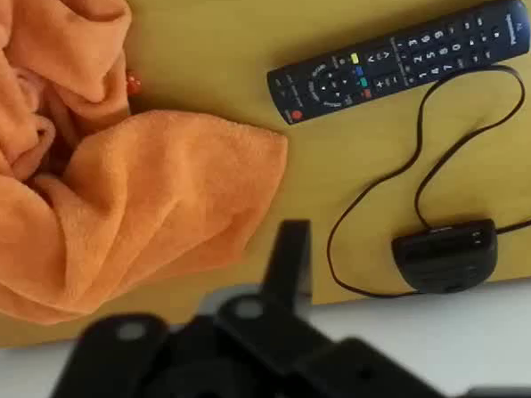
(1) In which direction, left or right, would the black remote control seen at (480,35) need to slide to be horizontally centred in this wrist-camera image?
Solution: left
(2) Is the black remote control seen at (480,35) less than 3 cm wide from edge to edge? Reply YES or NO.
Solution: NO
